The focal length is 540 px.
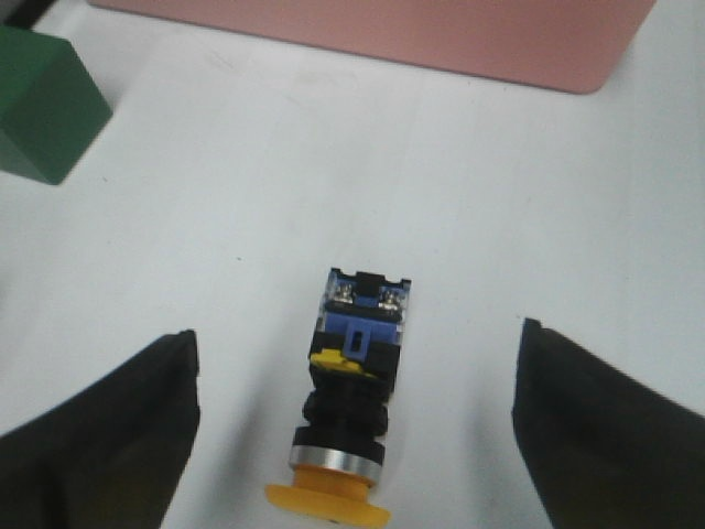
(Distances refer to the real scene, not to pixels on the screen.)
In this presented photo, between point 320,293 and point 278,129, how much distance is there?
9.3 cm

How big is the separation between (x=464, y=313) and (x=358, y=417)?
7.1 centimetres

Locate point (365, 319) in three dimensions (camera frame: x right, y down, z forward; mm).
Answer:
(4, 27, 182)

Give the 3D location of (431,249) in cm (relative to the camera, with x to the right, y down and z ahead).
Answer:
(3.4, 0.4, 23.2)

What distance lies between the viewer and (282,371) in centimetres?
20.9

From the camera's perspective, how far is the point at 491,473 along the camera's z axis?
0.615 feet

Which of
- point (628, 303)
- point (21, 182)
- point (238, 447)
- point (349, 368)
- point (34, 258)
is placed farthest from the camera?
point (21, 182)

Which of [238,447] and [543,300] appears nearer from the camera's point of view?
[238,447]

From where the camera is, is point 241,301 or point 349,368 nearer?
point 349,368

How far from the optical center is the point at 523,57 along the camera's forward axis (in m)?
0.26

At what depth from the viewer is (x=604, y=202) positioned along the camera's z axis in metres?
0.24

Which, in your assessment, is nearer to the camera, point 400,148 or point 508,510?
point 508,510

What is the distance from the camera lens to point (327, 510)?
155 mm

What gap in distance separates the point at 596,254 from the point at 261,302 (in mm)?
141

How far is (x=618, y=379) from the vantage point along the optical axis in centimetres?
8.6

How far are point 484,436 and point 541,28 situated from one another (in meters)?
0.17

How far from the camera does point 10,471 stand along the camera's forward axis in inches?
2.38

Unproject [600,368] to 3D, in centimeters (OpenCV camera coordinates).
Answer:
(4.1, 2.1, 8.9)

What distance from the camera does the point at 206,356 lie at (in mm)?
213

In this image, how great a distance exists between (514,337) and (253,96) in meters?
0.18

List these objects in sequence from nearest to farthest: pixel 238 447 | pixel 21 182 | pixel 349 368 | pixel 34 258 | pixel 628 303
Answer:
1. pixel 349 368
2. pixel 238 447
3. pixel 628 303
4. pixel 34 258
5. pixel 21 182

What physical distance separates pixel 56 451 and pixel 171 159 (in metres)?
0.21

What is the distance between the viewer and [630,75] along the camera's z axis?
0.909 feet
